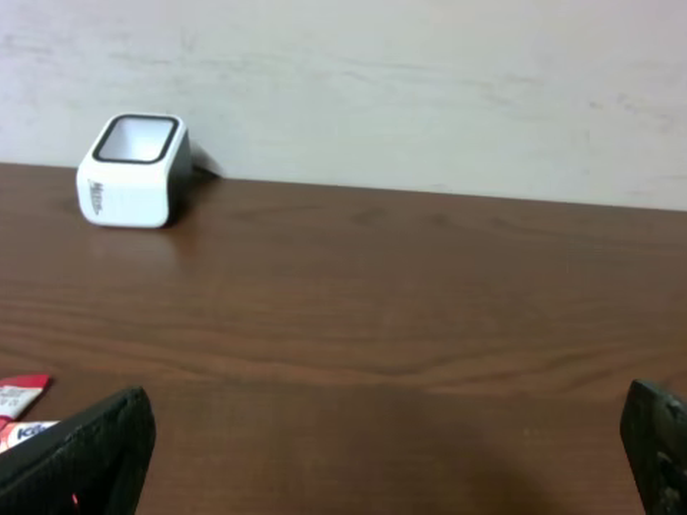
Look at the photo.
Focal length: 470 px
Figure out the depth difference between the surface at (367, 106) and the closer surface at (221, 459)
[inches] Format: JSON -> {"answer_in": 11.1}
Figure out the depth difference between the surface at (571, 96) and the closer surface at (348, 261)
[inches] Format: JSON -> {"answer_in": 2.8}
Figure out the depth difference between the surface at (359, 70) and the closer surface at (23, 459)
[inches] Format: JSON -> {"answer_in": 18.2}
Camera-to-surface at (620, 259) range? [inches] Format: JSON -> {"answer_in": 18.5}
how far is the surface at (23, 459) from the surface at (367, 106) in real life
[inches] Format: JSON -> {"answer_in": 20.9}
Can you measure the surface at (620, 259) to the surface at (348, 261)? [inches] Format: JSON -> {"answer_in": 11.4}
